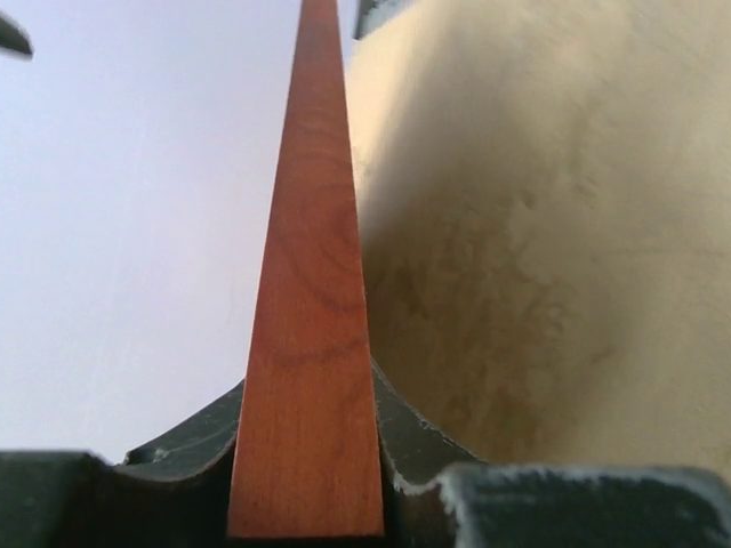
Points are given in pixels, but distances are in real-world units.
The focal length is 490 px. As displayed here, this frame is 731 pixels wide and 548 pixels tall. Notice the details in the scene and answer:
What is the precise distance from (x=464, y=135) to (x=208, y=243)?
16.37 inches

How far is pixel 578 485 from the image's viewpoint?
0.109 ft

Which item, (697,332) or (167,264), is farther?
(167,264)

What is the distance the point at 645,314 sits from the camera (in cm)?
22.1

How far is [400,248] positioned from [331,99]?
0.903 ft

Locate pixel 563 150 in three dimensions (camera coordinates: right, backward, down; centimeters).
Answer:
(11.1, -27.9, -7.0)

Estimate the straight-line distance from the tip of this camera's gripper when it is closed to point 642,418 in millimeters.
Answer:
153

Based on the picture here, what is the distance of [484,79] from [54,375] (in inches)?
24.31

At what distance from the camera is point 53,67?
0.565 metres

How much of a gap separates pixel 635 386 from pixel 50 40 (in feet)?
2.224

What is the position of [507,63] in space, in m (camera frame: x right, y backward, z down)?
(0.099, -0.344, -0.147)

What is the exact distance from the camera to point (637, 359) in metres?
0.221

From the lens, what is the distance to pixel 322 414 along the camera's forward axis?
80 millimetres

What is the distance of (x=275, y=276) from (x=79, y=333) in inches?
24.93

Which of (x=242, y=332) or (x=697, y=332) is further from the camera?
(x=242, y=332)

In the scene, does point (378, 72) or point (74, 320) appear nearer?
point (378, 72)

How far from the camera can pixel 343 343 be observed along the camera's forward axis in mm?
91

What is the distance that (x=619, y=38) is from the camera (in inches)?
10.41

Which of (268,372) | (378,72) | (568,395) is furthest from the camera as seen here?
(378,72)

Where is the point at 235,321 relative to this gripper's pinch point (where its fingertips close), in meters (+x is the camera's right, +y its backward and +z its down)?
(-0.174, -0.550, 0.043)

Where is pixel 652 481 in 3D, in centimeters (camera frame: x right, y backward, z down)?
(2.0, -3.4, 1.4)

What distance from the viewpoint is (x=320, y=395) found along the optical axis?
83 millimetres

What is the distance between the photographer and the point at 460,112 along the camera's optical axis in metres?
0.385

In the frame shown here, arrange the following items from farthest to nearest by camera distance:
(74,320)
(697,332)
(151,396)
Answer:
(151,396) → (74,320) → (697,332)

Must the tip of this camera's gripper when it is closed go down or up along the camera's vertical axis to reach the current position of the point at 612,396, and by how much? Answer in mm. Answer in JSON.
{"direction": "down", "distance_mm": 31}

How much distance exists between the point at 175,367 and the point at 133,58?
0.405 m

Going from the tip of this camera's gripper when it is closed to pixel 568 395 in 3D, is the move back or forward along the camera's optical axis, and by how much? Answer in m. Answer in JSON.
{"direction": "forward", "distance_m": 0.099}
